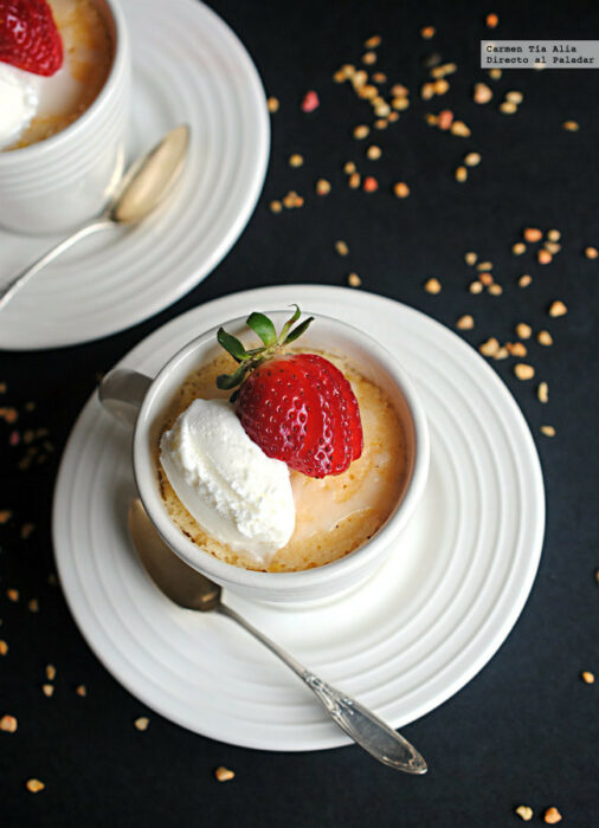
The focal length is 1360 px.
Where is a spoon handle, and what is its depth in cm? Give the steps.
Location: (346, 710)
Edges: (220, 603), (424, 771)
Span in the image = sqrt((424 - 220)**2 + (771 - 603)**2) = 264 px
Physical span ~ 8.6 cm
Depth = focal length * physical span / span in the image = 1360 * 8.6 / 264 = 44.3 cm
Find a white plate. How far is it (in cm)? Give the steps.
Location: (345, 633)
Edges: (85, 636), (540, 477)
Span in the image = sqrt((540 - 85)**2 + (636 - 477)**2) = 482 px
Physical span ~ 16.2 cm
Depth = focal length * physical span / span in the image = 1360 * 16.2 / 482 = 45.7 cm
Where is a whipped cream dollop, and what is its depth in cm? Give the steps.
Location: (229, 480)
Edges: (180, 414), (277, 549)
Span in the image = sqrt((277 - 180)**2 + (549 - 414)**2) = 166 px
Physical span ~ 4.9 cm
Depth = focal length * physical span / span in the image = 1360 * 4.9 / 166 = 40.1 cm
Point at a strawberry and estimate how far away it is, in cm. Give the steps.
Location: (294, 401)
Edges: (221, 329), (345, 470)
Span in the image = sqrt((345 - 221)**2 + (470 - 329)**2) = 188 px
Physical span ~ 5.5 cm
Depth = focal length * physical span / span in the image = 1360 * 5.5 / 188 = 39.8 cm
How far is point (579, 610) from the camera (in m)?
0.50
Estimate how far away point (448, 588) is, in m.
0.45
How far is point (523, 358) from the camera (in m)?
0.53
